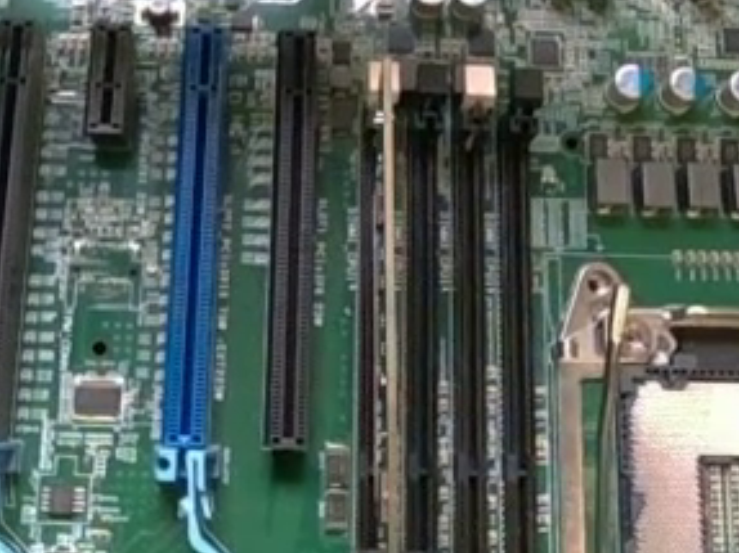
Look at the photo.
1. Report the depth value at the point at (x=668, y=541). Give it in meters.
0.217 meters
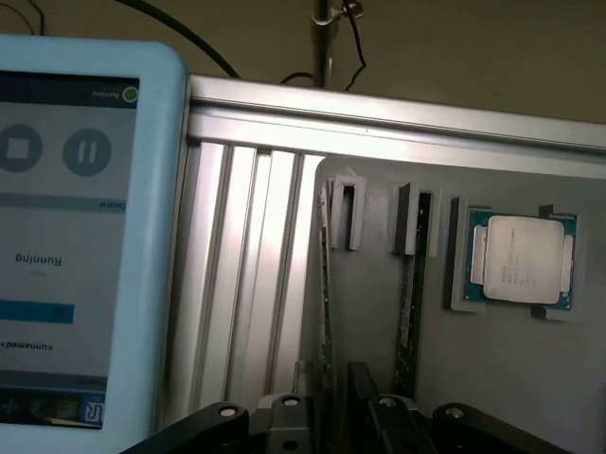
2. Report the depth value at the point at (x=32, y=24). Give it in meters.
1.082 meters
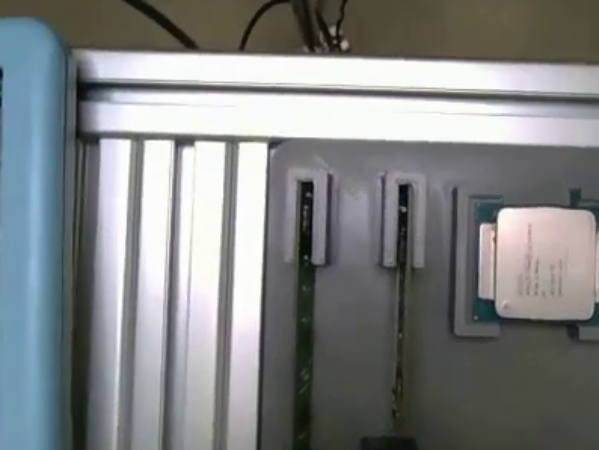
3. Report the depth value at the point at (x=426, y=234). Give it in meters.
0.232 meters
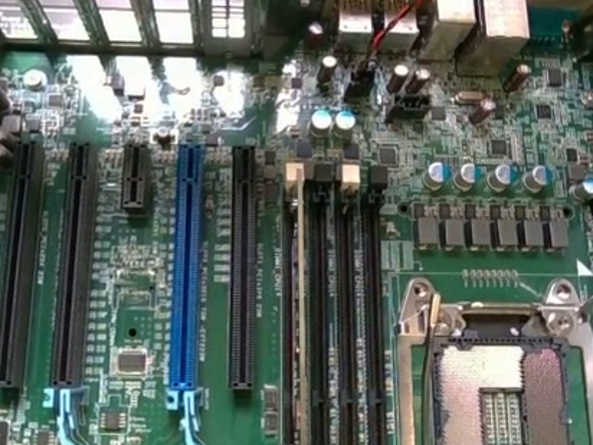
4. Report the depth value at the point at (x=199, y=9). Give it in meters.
0.204 meters
